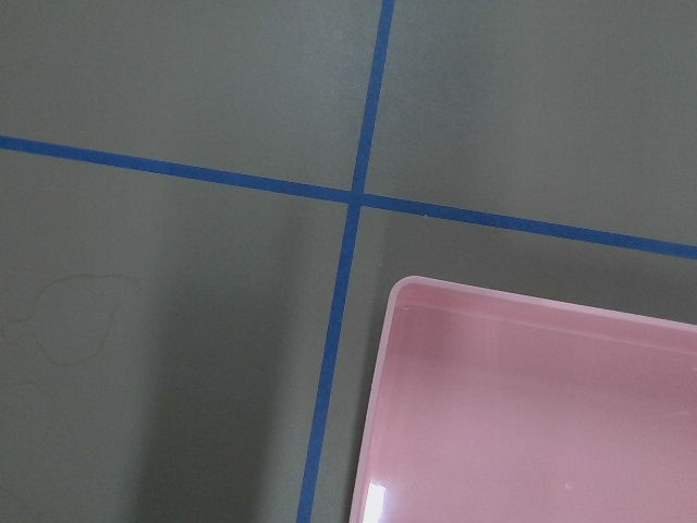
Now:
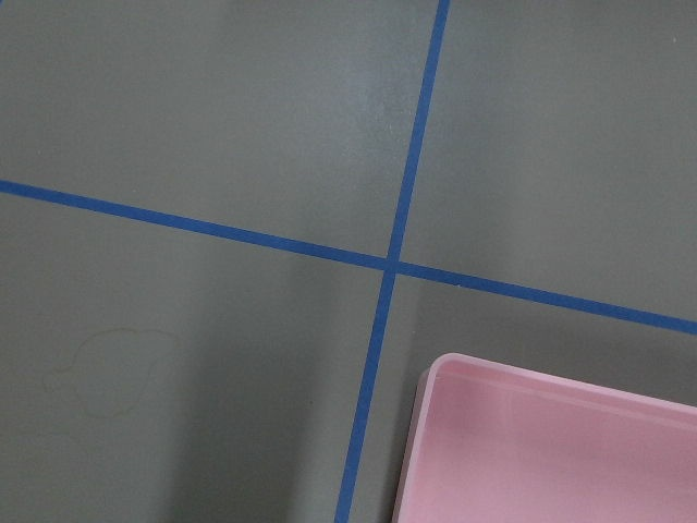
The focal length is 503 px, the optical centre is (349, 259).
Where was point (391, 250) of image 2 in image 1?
[355, 182]
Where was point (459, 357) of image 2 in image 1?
[420, 280]
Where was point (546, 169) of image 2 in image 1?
[513, 91]
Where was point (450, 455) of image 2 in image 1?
[420, 385]
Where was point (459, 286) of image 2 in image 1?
[425, 216]
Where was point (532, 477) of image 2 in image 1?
[502, 402]
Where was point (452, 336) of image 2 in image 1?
[420, 267]
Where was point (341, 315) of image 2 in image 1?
[306, 251]
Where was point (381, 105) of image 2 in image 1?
[339, 29]
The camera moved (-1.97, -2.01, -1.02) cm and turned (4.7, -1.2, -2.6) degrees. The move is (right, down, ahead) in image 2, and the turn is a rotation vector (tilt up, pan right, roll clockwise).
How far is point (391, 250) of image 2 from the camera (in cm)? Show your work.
Match in image 1: (355, 182)
Lens distortion: small
With the camera's turn undone = (355, 182) rotated by (-4.7, 1.2, 2.6) degrees = (368, 224)
Shift in y = 224 − 250 = -26 px
Pixels from centre = 224 − 259 = -35 px
Depth = (focal length × move down − pixels from centre × move ahead) ÷ shift = (503 × (-2.01) − (-35) × (-1.02)) ÷ (-26) = (-1011.03 − 35.7) ÷ (-26) = -1046.73 ÷ (-26) = 40.3 cm
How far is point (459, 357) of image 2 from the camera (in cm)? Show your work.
Match in image 1: (420, 280)
Lens distortion: small
With the camera's turn undone = (420, 280) rotated by (-4.7, 1.2, 2.6) degrees = (429, 325)
Shift in y = 325 − 357 = -32 px
Pixels from centre = 325 − 259 = 66 px
Depth = (focal length × move down − pixels from centre × move ahead) ÷ shift = (503 × (-2.01) − 66 × (-1.02)) ÷ (-32) = (-1011.03 − (-67.32)) ÷ (-32) = -943.71 ÷ (-32) = 29.5 cm
